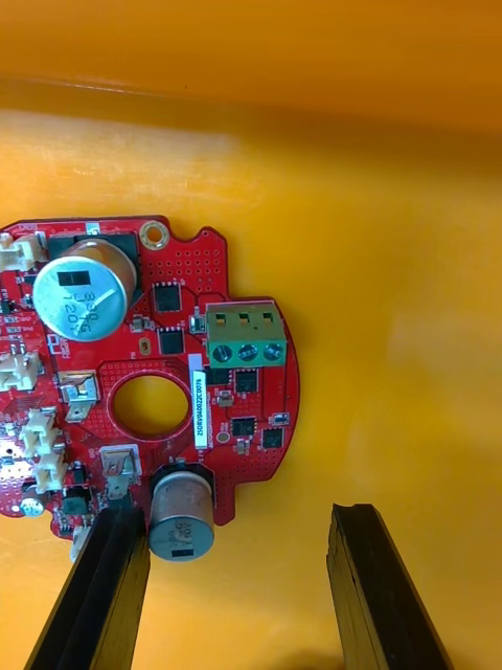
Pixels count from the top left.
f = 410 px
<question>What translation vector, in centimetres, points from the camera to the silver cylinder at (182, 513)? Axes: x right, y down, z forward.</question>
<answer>(-1.4, 4.5, 9.8)</answer>
